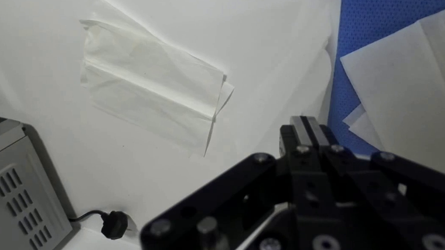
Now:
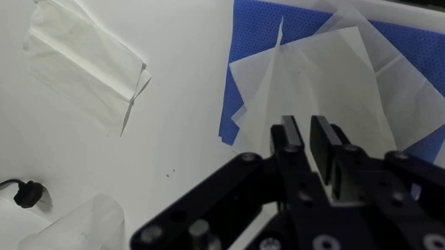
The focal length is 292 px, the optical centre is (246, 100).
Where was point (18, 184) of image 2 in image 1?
[100, 216]
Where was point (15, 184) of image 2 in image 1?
[97, 215]
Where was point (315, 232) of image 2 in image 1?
on the gripper
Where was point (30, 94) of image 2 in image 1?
[97, 126]
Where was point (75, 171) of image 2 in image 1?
[158, 197]
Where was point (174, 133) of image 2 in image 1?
[269, 145]
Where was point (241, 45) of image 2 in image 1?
[354, 32]
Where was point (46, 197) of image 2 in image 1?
[131, 225]
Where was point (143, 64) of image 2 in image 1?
[224, 76]
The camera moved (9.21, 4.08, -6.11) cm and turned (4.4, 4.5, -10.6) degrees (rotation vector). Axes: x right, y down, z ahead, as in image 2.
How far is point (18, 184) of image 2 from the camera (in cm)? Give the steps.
In image 1: (100, 216)
Lens distortion: small
With the camera's turn undone = (100, 216) rotated by (-4.4, -4.5, 10.6) degrees = (42, 215)
Shift in y = 215 - 184 = 31 px
Pixels from centre = 215 - 100 = 115 px
Depth = (focal length * move down - pixels from centre * move ahead) / shift = (292 * 4.08 - 115 * (-6.11)) / 31 = (1191.36 - (-702.65)) / 31 = 1894.01 / 31 = 61.1 cm
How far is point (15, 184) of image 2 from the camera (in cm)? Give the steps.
In image 1: (97, 215)
Lens distortion: small
With the camera's turn undone = (97, 215) rotated by (-4.4, -4.5, 10.6) degrees = (39, 214)
Shift in y = 214 - 184 = 30 px
Pixels from centre = 214 - 100 = 114 px
Depth = (focal length * move down - pixels from centre * move ahead) / shift = (292 * 4.08 - 114 * (-6.11)) / 30 = (1191.36 - (-696.54)) / 30 = 1887.9 / 30 = 62.9 cm
